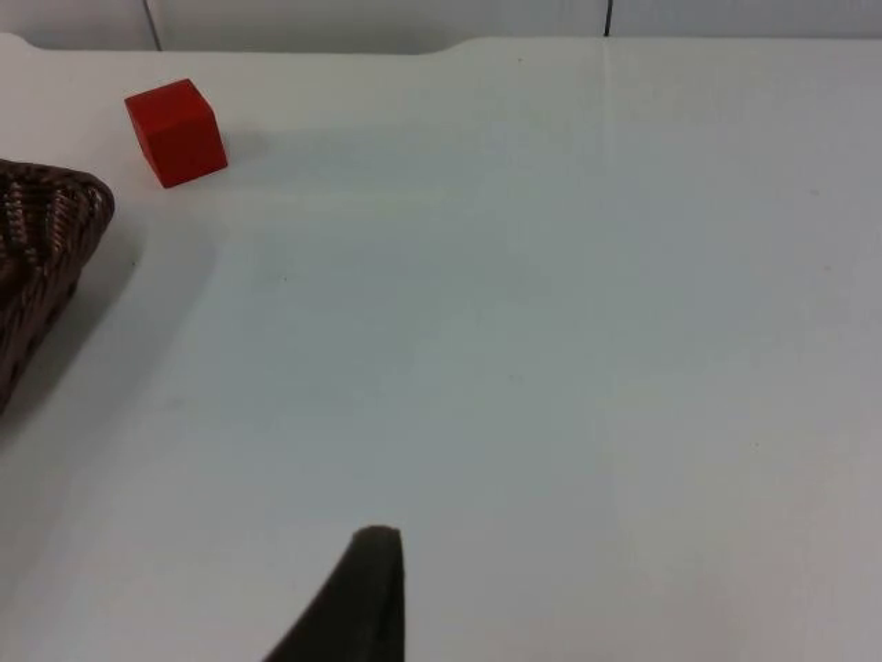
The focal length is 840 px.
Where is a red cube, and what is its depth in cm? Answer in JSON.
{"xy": [174, 131], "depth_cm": 58.0}
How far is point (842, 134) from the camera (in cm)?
62.7
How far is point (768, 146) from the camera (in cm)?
62.1
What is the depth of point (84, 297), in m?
0.540
